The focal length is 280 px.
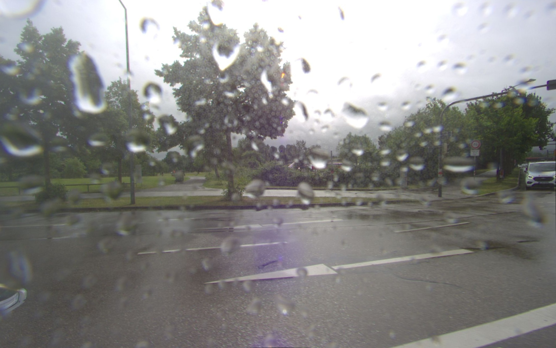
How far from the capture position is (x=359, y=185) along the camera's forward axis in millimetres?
25422

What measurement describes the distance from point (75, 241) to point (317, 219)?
681cm

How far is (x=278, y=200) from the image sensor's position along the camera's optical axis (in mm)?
15682

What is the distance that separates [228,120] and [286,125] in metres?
3.23

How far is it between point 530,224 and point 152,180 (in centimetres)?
3347

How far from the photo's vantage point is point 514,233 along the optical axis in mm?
7044

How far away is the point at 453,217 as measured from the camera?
31.6 feet

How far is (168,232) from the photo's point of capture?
7.71 meters

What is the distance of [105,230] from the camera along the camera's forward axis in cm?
807

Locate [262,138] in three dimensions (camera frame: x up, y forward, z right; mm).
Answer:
(2189, 15761, -883)

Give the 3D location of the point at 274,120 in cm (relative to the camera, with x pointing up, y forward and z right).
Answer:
(298, 1507, -20)

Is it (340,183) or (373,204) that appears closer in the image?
(373,204)

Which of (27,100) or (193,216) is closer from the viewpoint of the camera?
(193,216)

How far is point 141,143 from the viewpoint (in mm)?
25959

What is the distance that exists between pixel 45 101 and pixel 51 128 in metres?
1.32

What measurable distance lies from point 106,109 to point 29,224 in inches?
334

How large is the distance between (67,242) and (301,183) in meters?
21.4

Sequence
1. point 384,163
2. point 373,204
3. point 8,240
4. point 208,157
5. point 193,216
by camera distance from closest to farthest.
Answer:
point 8,240
point 193,216
point 373,204
point 384,163
point 208,157

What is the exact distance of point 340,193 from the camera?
1895 centimetres

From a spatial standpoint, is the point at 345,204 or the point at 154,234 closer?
the point at 154,234

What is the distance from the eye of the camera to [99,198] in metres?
17.2

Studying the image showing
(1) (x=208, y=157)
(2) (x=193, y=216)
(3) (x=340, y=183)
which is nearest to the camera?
(2) (x=193, y=216)

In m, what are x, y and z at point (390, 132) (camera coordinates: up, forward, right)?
(5.58, 35.18, 13.89)
